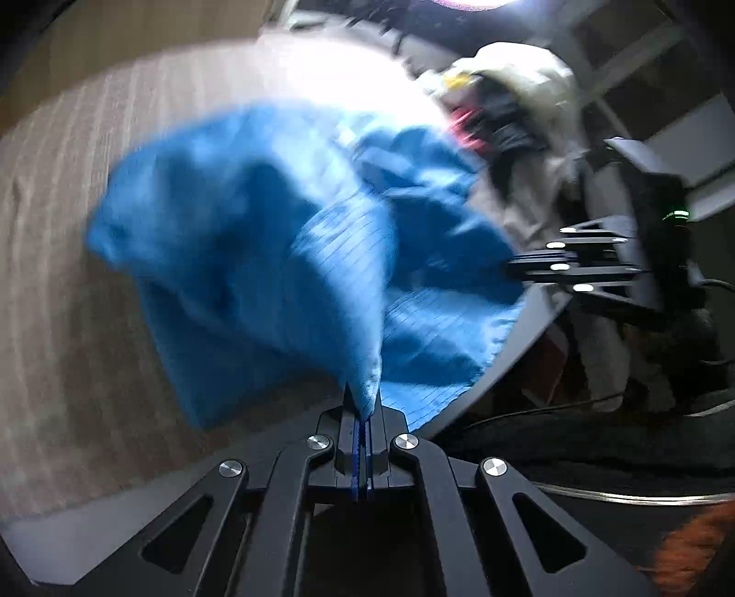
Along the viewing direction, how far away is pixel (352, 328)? The depth is 103 mm.
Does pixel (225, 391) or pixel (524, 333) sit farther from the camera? Pixel (524, 333) sits farther back.
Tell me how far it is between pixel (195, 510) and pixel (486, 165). I'd say 486 mm.
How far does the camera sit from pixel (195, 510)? Roughly 49 mm from the viewpoint.
